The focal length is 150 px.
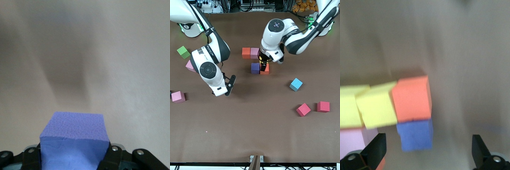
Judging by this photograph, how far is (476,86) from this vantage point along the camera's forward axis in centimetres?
29.5

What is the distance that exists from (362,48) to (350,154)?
9.06 inches

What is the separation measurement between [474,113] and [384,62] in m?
0.22

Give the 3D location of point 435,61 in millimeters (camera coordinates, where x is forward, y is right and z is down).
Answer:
(290, 21, -47)

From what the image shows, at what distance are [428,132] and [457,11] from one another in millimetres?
225

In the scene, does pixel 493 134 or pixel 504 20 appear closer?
pixel 504 20

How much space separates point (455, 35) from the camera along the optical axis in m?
0.27

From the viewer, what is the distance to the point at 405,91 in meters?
0.25

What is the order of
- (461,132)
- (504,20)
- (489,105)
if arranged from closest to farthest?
(504,20) → (489,105) → (461,132)

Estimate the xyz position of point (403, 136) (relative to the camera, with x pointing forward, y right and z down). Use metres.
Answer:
(0.272, -0.038, 0.096)

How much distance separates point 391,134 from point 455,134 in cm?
14.7

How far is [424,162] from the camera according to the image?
1.170 ft

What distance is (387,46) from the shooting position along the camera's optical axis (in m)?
0.29

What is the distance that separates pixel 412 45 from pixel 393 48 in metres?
0.04

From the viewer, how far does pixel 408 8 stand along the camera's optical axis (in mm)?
269

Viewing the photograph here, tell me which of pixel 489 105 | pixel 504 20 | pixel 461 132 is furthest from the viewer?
pixel 461 132

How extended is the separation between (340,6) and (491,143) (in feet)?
1.36

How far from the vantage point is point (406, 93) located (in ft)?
0.82

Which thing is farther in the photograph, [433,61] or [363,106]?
[433,61]

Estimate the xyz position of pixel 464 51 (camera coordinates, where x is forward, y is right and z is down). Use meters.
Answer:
(0.280, 0.078, -0.065)

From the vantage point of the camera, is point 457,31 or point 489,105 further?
point 489,105

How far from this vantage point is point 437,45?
0.28 metres

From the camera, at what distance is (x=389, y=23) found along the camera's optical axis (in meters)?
0.28
